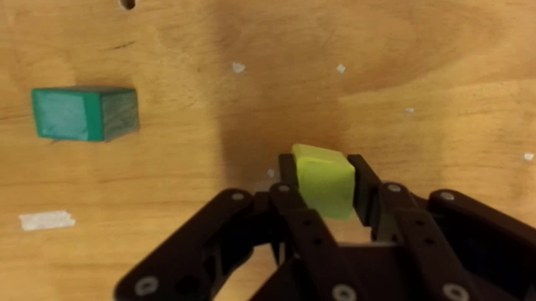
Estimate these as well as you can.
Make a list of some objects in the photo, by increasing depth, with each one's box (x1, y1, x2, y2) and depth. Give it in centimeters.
1. green block: [292, 144, 355, 220], 15.1 cm
2. green block: [32, 86, 139, 141], 16.2 cm
3. white tape piece: [232, 62, 246, 74], 19.1 cm
4. white tape piece: [19, 211, 76, 231], 22.6 cm

